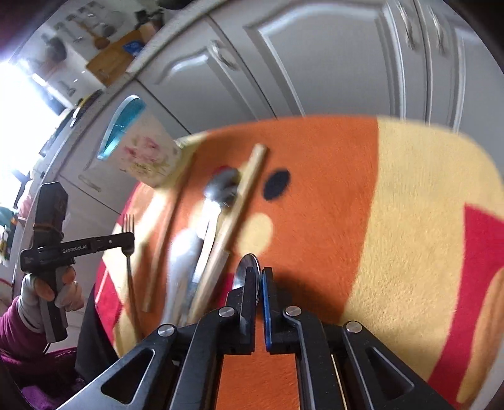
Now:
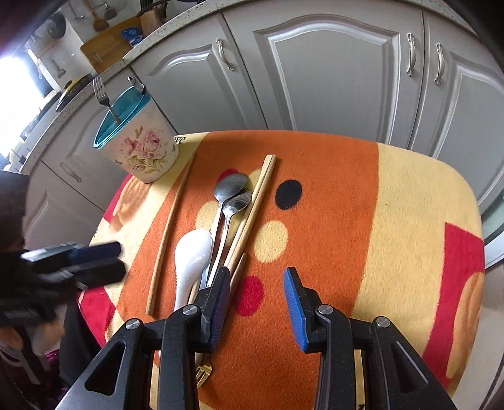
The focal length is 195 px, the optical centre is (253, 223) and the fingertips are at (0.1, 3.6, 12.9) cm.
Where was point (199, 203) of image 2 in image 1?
[194, 202]
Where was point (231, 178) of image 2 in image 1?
[223, 174]
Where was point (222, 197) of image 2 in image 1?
[211, 195]
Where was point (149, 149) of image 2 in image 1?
[148, 154]
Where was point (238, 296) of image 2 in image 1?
[221, 294]
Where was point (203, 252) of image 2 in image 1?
[192, 250]
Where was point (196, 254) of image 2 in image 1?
[185, 251]
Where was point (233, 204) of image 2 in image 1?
[223, 201]
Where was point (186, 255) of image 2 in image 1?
[177, 253]
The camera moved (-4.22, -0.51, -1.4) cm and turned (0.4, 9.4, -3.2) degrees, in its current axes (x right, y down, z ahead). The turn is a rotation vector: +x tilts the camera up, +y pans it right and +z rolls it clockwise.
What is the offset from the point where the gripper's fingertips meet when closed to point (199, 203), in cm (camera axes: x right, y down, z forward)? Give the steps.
In image 1: (194, 202)
Lens distortion: small
Corrected for the turn = (194, 202) rotated by (-0.4, -9.4, 3.2) degrees = (158, 198)
Disparity in x = 158 - 199 = -41 px
Pixels from centre = 158 - 253 = -95 px
Depth = (focal length × move right - pixels from centre × move ahead) / disparity = (195 × (-4.22) - (-95) × (-1.4)) / (-41) = (-822.9 - 133) / (-41) = -955.9 / (-41) = 23.3 cm
Right of the camera ≈ -6.8 cm
Down from the camera ≈ -2.5 cm
From the fingertips = (right, down, depth) - fingertips = (-6.8, -2.5, 23.3) - (0.1, 3.6, 12.9) = (-6.9, -6.1, 10.4) cm
Would closing now pinch that exact spot? no
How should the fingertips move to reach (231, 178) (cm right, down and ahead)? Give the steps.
In image 1: (223, 174)
Lens distortion: small
Corrected for the turn = (223, 174) rotated by (-0.4, -9.4, 3.2) degrees = (192, 171)
Disparity in x = 192 - 231 = -39 px
Pixels from centre = 192 - 253 = -61 px
Depth = (focal length × move right - pixels from centre × move ahead) / disparity = (195 × (-4.22) - (-61) × (-1.4)) / (-39) = (-822.9 - 85.4) / (-39) = -908.3 / (-39) = 23.3 cm
Right of the camera = (x - centre x) × depth / focal length = (231 - 253) × 23.3 / 195 = -2.6 cm
Down from the camera = (y - centre y) × depth / focal length = (178 - 223) × 23.3 / 195 = -5.4 cm
From the fingertips = (right, down, depth) - fingertips = (-2.6, -5.4, 23.3) - (0.1, 3.6, 12.9) = (-2.7, -9.0, 10.4) cm
Would closing now pinch that exact spot? no
